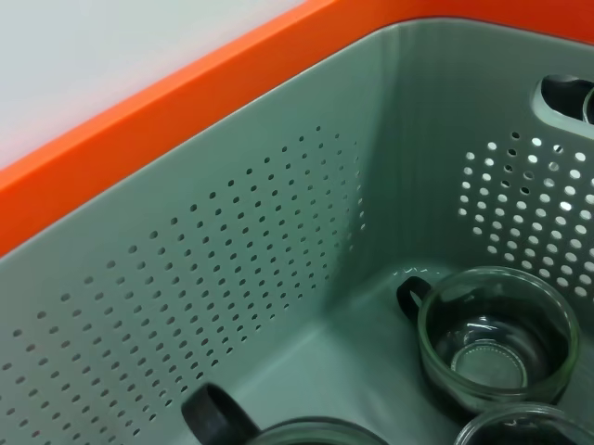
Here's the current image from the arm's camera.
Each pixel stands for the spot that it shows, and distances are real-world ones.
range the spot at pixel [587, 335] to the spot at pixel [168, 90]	259 mm
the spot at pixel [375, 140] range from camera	292 mm
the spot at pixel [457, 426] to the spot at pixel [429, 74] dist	180 mm
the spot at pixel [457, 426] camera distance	297 mm
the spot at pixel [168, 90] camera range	203 mm
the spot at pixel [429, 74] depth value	269 mm
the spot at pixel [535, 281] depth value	297 mm
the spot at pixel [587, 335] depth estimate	314 mm
